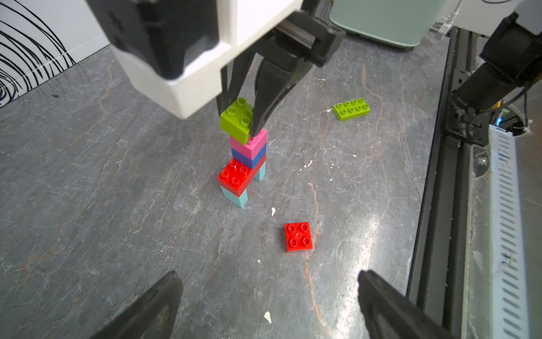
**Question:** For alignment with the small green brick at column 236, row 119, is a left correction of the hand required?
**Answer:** Yes

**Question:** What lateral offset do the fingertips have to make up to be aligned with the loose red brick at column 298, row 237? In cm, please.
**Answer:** Right 3.7 centimeters

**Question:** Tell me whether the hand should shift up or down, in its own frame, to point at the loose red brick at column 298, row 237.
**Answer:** Down

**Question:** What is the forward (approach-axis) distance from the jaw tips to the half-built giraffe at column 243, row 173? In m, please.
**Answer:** 0.143 meters

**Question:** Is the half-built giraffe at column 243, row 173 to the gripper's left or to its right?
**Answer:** Left

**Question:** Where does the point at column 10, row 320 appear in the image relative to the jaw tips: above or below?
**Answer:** Below

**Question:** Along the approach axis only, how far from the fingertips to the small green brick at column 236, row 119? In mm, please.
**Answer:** 122 millimeters

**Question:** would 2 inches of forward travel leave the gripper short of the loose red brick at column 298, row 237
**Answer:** Yes

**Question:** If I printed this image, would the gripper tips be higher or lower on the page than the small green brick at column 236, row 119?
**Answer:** Lower

